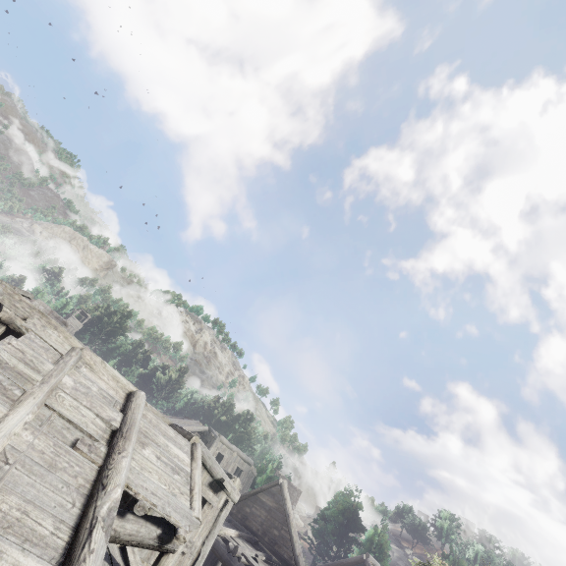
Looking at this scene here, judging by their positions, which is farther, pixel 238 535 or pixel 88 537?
pixel 238 535

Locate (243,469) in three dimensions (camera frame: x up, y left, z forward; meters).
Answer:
(-16.69, 3.64, 28.71)

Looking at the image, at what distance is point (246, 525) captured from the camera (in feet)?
60.9

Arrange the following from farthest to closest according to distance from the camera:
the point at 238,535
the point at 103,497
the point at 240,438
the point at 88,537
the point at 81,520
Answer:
1. the point at 240,438
2. the point at 238,535
3. the point at 103,497
4. the point at 81,520
5. the point at 88,537

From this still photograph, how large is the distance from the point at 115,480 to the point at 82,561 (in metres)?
1.58

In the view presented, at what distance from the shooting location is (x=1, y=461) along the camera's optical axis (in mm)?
4971

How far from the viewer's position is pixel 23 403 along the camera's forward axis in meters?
5.98

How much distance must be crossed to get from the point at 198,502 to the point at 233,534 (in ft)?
37.3

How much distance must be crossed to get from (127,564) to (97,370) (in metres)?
4.70

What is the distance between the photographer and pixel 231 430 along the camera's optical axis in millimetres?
80151

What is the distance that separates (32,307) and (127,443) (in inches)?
175

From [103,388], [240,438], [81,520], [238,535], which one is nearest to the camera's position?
[81,520]

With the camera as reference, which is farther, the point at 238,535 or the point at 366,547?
the point at 366,547

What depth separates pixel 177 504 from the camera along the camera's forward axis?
7455 mm

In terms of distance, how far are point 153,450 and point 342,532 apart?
4058 centimetres

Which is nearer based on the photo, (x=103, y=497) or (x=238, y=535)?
(x=103, y=497)

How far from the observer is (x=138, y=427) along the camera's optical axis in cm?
786

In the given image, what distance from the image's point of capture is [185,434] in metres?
10.6

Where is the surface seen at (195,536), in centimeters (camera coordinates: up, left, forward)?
(-760, 267, 966)

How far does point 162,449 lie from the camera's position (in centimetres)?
854

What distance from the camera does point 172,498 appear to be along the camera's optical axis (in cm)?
746

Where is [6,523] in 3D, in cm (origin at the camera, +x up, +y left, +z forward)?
(-334, 386, 443)

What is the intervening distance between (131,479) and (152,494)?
629mm
